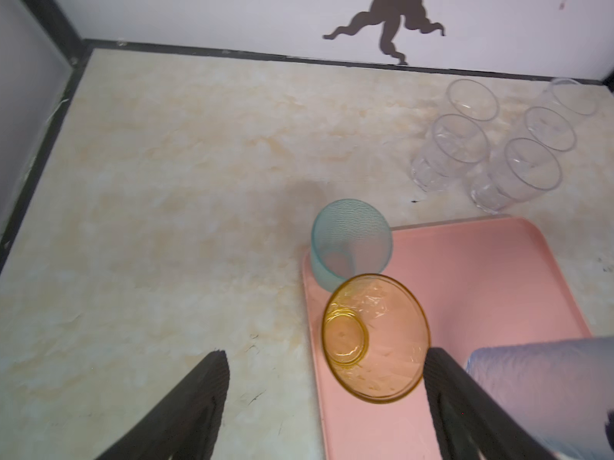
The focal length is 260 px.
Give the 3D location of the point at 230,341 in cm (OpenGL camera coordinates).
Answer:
(-8.8, -12.2, -31.3)

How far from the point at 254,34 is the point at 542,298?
644 mm

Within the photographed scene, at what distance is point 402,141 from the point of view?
445 mm

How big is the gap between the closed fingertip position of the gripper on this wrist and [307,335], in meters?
0.24

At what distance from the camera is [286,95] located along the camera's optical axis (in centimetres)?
46.3

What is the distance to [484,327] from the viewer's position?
0.34 meters

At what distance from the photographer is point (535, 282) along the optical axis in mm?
361

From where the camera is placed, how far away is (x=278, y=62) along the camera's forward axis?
1.616 ft

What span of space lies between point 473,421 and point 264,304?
28.5 centimetres

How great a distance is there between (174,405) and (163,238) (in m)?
0.32

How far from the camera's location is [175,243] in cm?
35.1

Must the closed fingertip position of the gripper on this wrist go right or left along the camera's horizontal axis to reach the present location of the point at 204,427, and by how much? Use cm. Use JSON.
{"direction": "left", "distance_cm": 3.8}

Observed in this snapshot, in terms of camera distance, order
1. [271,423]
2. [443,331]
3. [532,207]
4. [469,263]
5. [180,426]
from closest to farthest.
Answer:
[180,426] < [271,423] < [443,331] < [469,263] < [532,207]

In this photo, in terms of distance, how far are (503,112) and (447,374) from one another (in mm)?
615

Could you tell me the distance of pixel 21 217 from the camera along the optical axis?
0.36m

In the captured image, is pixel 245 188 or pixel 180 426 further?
pixel 245 188

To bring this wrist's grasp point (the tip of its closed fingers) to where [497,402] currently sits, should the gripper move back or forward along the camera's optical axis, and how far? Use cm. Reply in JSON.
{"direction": "forward", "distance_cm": 12.1}

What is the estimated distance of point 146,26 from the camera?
0.48m

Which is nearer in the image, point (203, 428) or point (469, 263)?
point (203, 428)

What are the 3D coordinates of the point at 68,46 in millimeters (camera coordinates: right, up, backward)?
(-423, 306, -475)

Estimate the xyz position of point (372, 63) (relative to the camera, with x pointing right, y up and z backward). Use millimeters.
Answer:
(145, 342, -541)

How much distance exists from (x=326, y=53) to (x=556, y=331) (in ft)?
1.95

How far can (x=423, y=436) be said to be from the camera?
289 millimetres

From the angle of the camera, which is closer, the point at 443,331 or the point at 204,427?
the point at 204,427

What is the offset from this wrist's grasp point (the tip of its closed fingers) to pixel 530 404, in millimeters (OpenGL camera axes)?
(170, -81, -99)

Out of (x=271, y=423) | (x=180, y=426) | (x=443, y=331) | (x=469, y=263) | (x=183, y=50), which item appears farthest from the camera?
(x=183, y=50)

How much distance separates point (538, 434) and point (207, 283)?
1.133 ft
